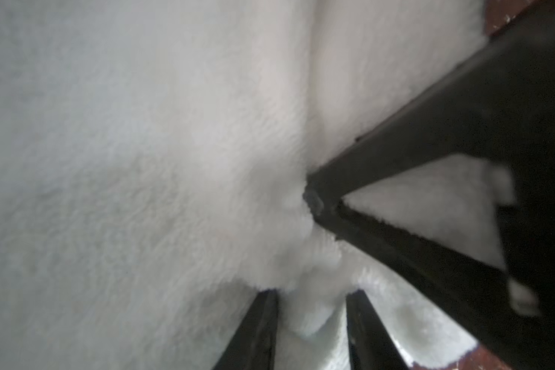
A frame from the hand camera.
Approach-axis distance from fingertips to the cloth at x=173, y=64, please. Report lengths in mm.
17 millimetres
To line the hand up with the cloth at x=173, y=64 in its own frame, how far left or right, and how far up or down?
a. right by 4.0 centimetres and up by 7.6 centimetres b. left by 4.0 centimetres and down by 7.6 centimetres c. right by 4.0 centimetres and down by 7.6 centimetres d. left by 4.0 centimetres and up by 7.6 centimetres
d
